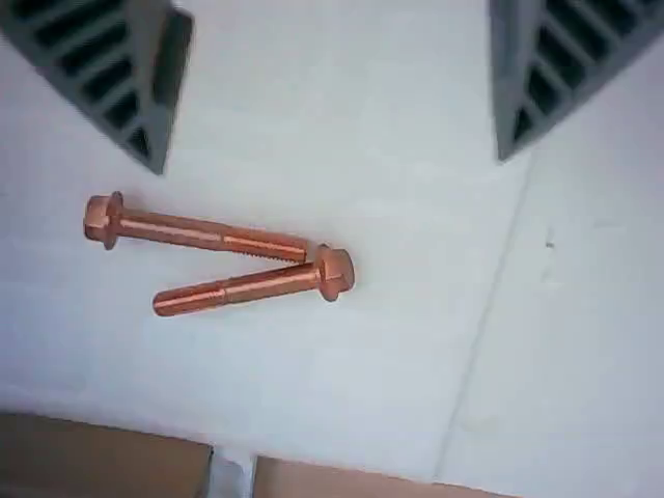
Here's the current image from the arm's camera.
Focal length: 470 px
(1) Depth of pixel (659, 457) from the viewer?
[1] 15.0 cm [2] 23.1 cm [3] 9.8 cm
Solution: [1] 15.0 cm
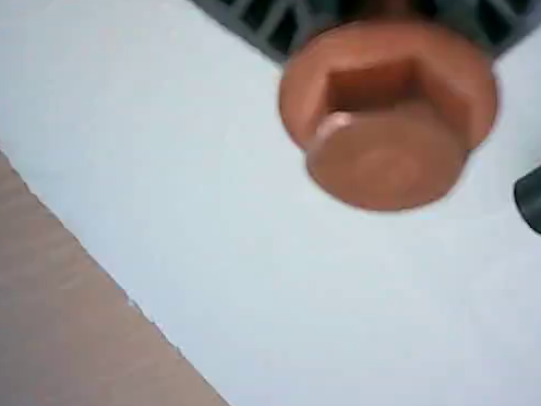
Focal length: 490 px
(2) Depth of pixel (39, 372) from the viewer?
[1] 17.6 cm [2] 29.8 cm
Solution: [1] 17.6 cm
